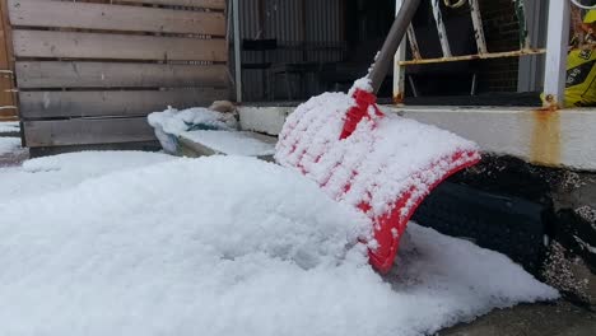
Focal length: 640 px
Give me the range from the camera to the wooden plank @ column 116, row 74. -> It's about 356.2 cm away.
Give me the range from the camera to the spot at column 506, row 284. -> It's about 142.0 cm away.
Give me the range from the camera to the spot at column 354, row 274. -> It's about 136.7 cm away.
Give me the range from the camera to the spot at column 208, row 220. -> It's about 139.6 cm away.
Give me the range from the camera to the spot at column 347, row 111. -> It's about 165.6 cm away.
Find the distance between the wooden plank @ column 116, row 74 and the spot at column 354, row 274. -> Around 257.5 cm.
